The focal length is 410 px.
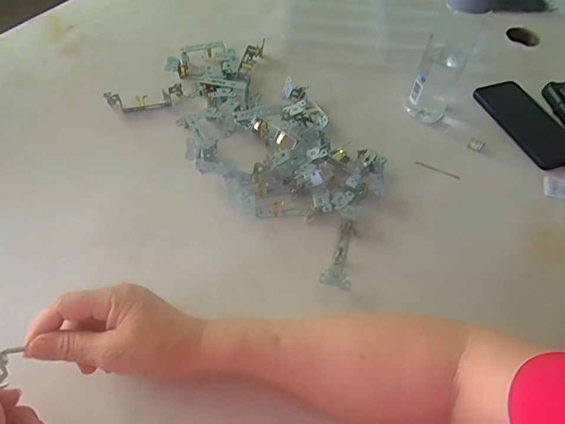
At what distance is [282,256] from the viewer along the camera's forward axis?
46.5cm

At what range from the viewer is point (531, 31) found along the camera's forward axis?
2.590 feet

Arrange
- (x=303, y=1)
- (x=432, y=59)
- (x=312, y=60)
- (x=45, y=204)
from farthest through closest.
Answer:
(x=303, y=1)
(x=312, y=60)
(x=432, y=59)
(x=45, y=204)

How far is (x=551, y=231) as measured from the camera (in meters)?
0.509

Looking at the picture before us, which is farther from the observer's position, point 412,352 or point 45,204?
point 45,204

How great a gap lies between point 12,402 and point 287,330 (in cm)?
21.7

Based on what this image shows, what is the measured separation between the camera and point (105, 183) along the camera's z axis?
0.505 meters

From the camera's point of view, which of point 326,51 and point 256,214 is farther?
point 326,51

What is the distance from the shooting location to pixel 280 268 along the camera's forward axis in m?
0.457

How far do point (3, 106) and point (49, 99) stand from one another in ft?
0.202

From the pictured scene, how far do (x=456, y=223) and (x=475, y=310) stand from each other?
0.111m

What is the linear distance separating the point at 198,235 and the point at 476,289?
1.029 feet

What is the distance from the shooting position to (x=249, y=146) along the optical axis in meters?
0.560

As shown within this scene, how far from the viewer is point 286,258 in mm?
464

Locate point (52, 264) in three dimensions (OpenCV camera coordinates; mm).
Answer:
(-244, 55, 437)

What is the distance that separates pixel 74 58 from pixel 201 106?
0.231 m

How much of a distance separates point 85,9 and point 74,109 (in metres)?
0.248

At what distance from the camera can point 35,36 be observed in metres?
0.673

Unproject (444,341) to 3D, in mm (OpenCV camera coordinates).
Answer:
(132, 105, 335)

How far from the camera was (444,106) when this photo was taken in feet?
1.989

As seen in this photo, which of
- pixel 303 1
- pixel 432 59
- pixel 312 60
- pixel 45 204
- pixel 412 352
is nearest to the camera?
pixel 412 352

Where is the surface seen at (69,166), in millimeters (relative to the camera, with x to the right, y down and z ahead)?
(-265, -56, 515)
